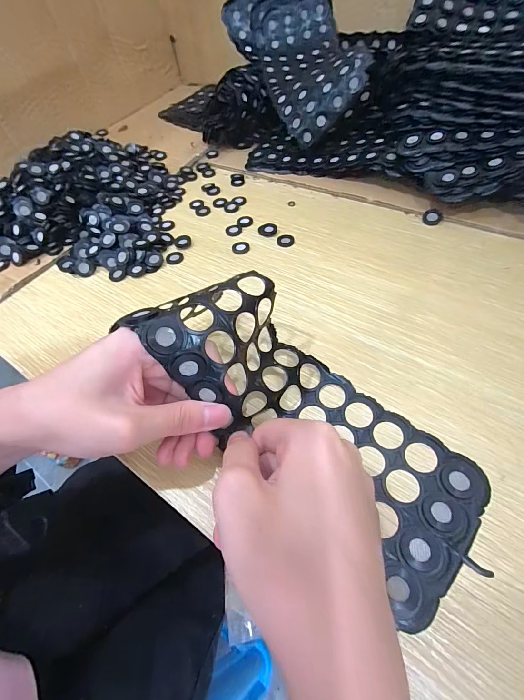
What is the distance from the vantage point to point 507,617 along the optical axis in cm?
15.5

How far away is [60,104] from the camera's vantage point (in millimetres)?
514

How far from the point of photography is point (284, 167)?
43.1 centimetres

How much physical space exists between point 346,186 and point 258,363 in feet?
0.964

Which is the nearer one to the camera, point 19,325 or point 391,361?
point 391,361

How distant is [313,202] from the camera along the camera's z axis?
395 mm

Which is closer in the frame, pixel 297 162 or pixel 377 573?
pixel 377 573

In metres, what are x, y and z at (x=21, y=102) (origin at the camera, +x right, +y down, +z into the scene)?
(-0.347, -0.357, 0.470)

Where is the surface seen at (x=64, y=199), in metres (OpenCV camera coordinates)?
(-0.234, -0.178, 0.387)

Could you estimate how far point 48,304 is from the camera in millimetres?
325

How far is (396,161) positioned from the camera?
0.359 m

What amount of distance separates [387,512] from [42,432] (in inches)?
7.51

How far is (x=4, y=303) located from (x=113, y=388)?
24.7 cm

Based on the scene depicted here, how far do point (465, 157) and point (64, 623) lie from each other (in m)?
0.573

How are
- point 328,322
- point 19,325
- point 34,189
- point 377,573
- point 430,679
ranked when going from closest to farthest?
point 377,573
point 430,679
point 328,322
point 19,325
point 34,189

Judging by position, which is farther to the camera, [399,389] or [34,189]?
[34,189]

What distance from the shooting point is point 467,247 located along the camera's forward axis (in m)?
0.320

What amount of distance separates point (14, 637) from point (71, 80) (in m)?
0.717

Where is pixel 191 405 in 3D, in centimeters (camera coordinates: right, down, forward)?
(-4.2, 3.3, 19.2)

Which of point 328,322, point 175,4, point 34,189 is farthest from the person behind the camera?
point 175,4

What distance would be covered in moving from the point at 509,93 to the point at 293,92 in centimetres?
22.9

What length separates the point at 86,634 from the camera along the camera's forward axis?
0.918 ft

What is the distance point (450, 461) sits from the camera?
19.8 cm
